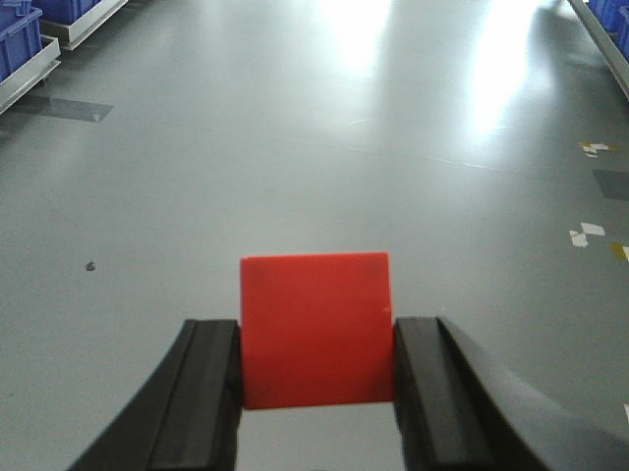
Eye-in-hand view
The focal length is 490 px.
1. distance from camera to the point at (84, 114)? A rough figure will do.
194 cm
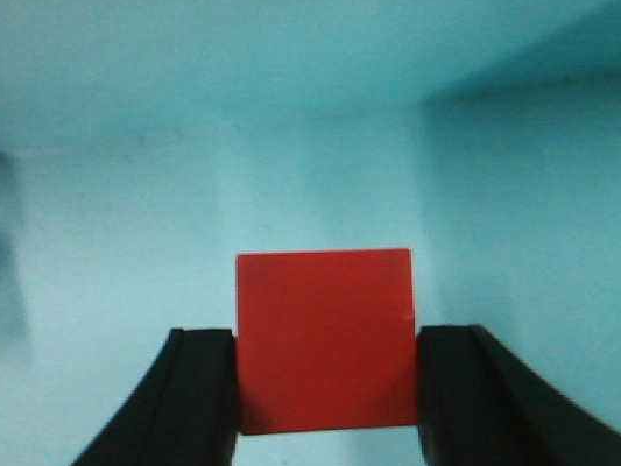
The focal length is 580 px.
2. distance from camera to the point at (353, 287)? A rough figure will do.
11 cm
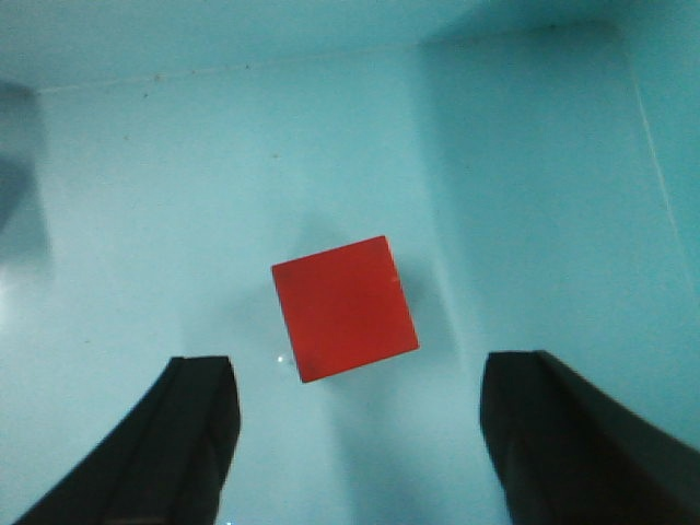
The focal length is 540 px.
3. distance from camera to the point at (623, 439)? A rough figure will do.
8 cm
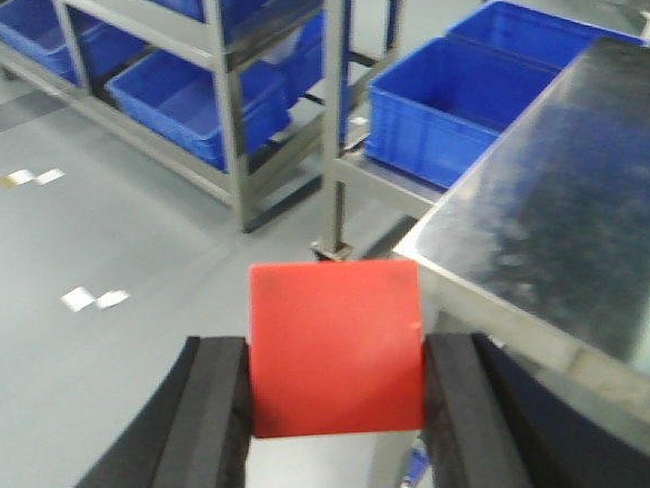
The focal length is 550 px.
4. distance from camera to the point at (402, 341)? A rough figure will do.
11 cm
